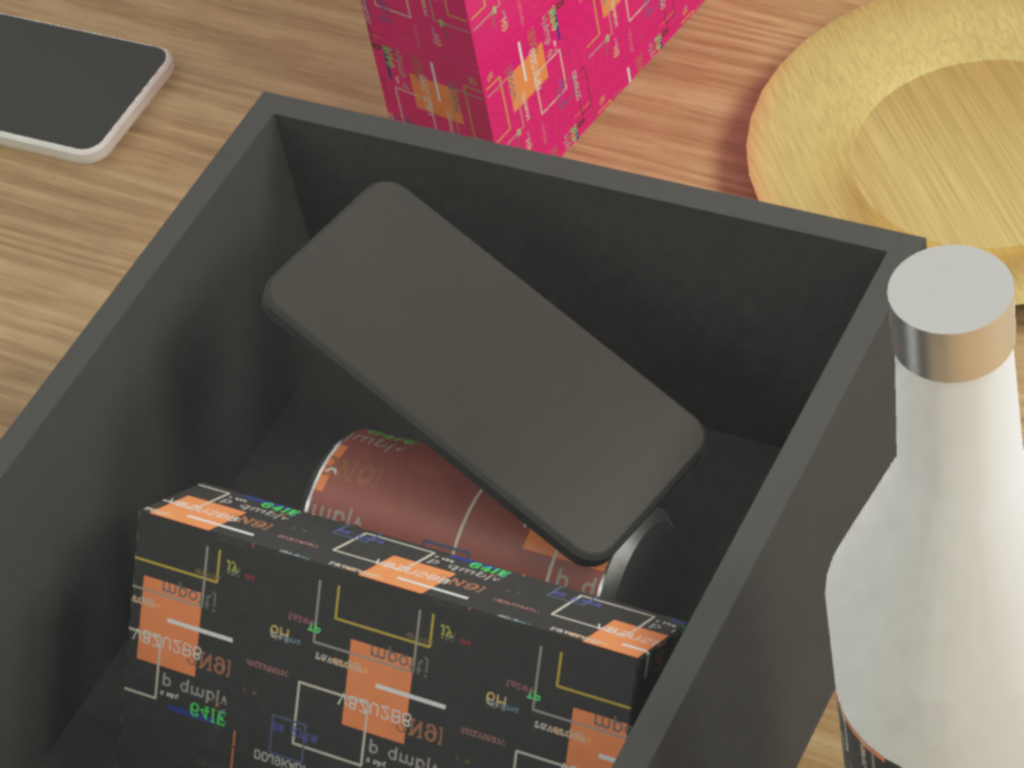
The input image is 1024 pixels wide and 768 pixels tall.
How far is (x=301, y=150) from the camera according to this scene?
1047 millimetres

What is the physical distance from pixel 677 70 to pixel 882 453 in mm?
298

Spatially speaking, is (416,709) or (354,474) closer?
(416,709)

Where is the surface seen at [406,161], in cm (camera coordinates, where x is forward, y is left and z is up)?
(102.3, 3.8, 8.1)

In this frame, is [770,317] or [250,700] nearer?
[250,700]

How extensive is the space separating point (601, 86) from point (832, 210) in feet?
0.410

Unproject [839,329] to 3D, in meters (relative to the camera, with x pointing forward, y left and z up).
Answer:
(0.982, -0.114, 0.019)

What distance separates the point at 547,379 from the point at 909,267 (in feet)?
0.944

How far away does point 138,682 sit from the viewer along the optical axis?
3.119ft

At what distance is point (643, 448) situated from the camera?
95.1 centimetres

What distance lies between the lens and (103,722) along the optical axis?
1.006 meters

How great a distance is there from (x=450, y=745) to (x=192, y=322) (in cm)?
20.7

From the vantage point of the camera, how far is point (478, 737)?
2.934ft

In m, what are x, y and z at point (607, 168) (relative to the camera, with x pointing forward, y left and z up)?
(0.991, -0.034, 0.076)

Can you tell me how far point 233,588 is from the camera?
0.925 meters

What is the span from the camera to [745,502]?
3.381ft

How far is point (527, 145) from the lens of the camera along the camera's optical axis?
3.776ft

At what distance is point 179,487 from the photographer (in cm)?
104.0

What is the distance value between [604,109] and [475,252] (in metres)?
0.233

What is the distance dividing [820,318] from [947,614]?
272mm
